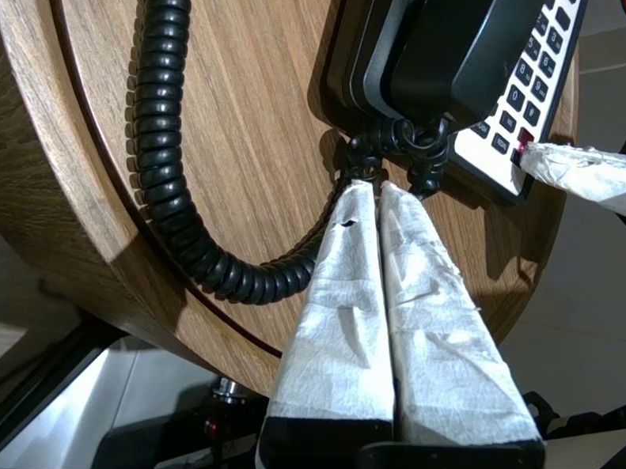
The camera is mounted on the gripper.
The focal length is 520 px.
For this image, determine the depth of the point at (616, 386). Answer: ~93.0 cm.
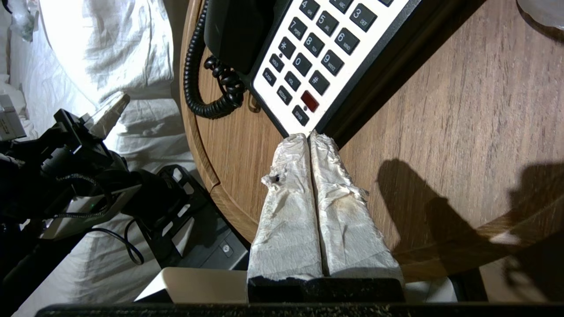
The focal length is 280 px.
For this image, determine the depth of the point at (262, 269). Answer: ~7.1 cm.
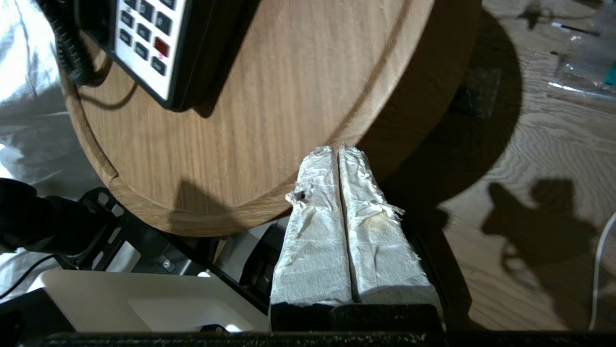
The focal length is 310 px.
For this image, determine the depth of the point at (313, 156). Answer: ~11.4 cm.
